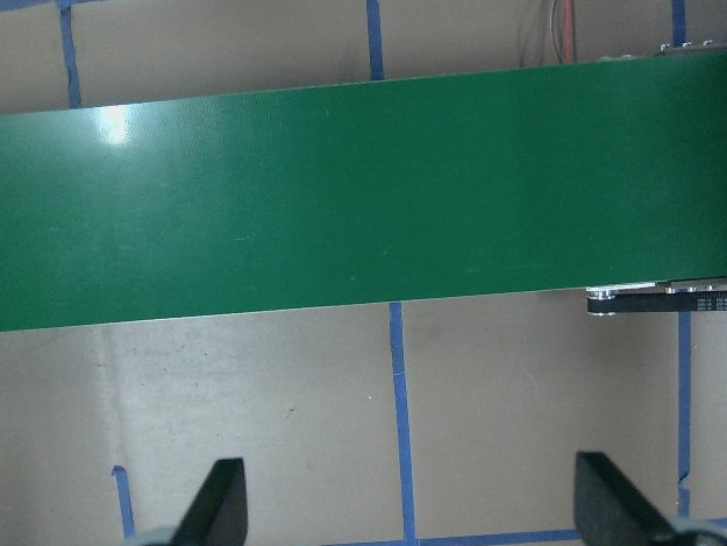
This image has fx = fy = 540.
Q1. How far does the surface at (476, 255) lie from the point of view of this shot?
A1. Roughly 36.7 centimetres.

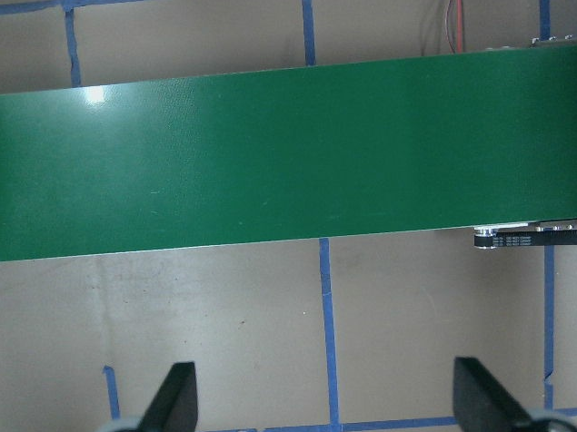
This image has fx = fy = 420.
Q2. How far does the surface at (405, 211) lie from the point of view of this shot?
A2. Roughly 36.9 centimetres.

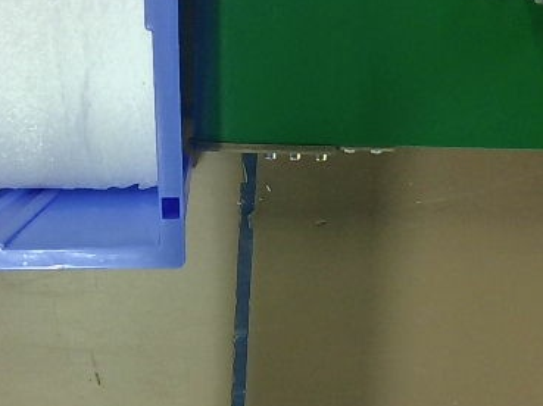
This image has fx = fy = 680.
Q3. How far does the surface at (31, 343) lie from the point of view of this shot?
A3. Roughly 46.8 centimetres.

